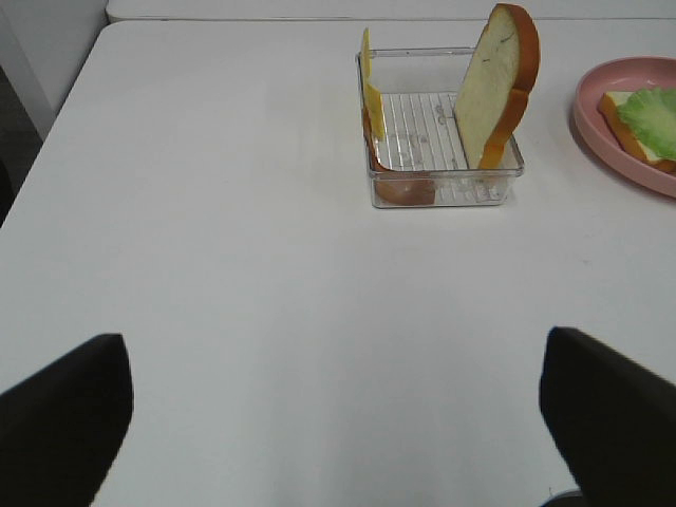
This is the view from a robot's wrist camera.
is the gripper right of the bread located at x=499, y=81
No.
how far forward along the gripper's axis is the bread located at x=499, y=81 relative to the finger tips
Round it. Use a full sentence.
The remaining forward travel before the fingers are even with the bread located at x=499, y=81 is 36cm.
